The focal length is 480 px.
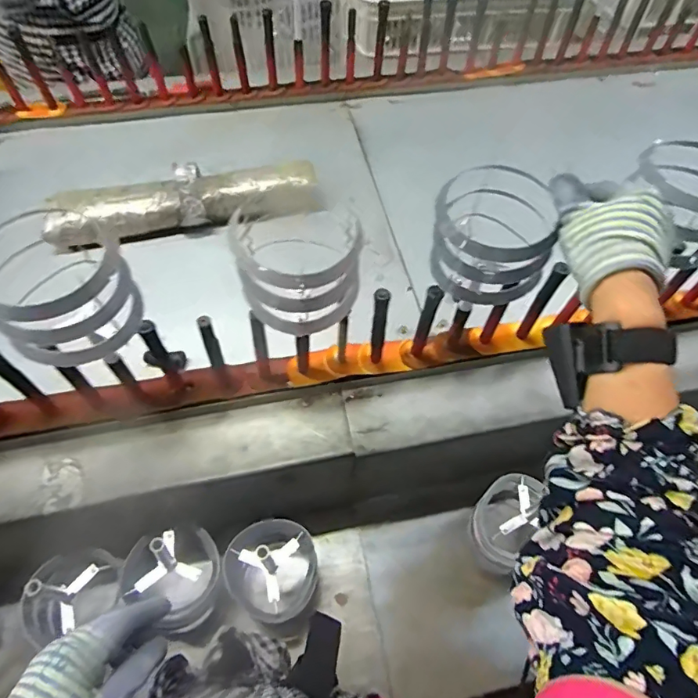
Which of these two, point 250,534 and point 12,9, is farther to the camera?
point 12,9

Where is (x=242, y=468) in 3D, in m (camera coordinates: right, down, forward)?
(-0.128, 0.143, 0.572)

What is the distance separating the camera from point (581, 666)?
24.3cm

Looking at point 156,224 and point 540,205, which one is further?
point 156,224

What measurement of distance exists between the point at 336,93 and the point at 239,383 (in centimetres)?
66.7

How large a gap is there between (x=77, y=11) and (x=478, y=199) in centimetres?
112.2

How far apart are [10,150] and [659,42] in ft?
4.539

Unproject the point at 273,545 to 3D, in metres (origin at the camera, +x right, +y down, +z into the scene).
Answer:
(-0.096, 0.251, 0.609)

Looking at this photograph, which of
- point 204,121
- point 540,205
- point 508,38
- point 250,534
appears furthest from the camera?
point 508,38

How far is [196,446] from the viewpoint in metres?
0.579

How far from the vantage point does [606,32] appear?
1014 millimetres

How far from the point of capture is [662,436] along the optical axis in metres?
0.289

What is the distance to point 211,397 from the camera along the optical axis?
23.39 inches

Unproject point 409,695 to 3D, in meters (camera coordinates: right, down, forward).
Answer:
(0.078, 0.444, 0.611)

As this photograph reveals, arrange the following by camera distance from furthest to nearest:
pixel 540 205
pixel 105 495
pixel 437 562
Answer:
1. pixel 437 562
2. pixel 105 495
3. pixel 540 205

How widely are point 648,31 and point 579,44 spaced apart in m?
0.211

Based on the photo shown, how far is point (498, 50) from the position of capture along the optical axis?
3.324 ft

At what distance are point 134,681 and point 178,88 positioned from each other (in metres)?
0.955

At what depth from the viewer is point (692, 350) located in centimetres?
68.7

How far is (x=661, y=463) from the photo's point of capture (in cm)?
28.3

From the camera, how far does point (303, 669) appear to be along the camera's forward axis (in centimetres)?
42.4

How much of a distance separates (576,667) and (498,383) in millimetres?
418

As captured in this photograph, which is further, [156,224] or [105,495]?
[156,224]
